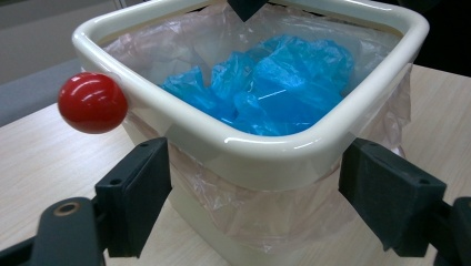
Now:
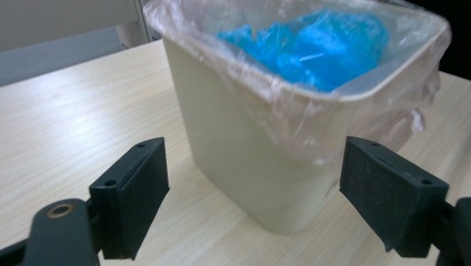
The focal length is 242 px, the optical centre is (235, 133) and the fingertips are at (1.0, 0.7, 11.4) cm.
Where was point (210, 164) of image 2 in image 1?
[186, 209]
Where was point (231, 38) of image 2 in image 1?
[180, 83]
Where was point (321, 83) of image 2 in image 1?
[281, 126]
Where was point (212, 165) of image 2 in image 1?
[188, 210]
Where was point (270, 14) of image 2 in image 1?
[230, 42]
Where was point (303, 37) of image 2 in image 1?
[260, 72]
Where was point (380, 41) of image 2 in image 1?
[344, 67]
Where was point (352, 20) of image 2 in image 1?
[311, 48]
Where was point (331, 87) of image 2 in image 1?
[292, 129]
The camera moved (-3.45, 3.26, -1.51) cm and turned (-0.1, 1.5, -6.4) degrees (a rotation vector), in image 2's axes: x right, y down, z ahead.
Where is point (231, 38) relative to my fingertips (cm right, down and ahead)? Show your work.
Match in image 1: (180, 83)
Lens distortion: small
With the camera's turn undone = (180, 83) rotated by (0.1, -1.5, 6.4) degrees = (179, 76)
Shift in x = 179 - 231 = -52 px
Pixels from centre = 179 - 235 = -56 px
Depth = (focal length · move right - pixels from centre · move ahead) / shift = (242 · (-3.45) - (-56) · (-1.51)) / (-52) = (-834.9 - 84.56) / (-52) = -919.46 / (-52) = 17.7 cm
Right of the camera = (x - centre x) · depth / focal length = (231 - 235) · 17.7 / 242 = -0.3 cm
Down from the camera = (y - centre y) · depth / focal length = (38 - 133) · 17.7 / 242 = -6.9 cm
From the fingertips = (right, down, depth) - fingertips = (-0.3, -6.9, 17.7) - (1.0, 0.7, 11.4) = (-1.3, -7.6, 6.3) cm
Between the fingers? no
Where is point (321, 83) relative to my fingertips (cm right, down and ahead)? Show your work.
Match in image 1: (281, 126)
Lens distortion: small
With the camera's turn undone = (281, 126) rotated by (0.1, -1.5, 6.4) degrees = (275, 130)
Shift in y = 130 - 83 = 47 px
Pixels from centre = 130 - 133 = -3 px
Depth = (focal length · move down - pixels from centre · move ahead) / shift = (242 · 3.26 - (-3) · (-1.51)) / 47 = (788.92 - 4.53) / 47 = 784.39 / 47 = 16.7 cm
Right of the camera = (x - centre x) · depth / focal length = (321 - 235) · 16.7 / 242 = 5.9 cm
Down from the camera = (y - centre y) · depth / focal length = (83 - 133) · 16.7 / 242 = -3.5 cm
From the fingertips = (right, down, depth) - fingertips = (5.9, -3.5, 16.7) - (1.0, 0.7, 11.4) = (4.9, -4.2, 5.3) cm
Between the fingers? no
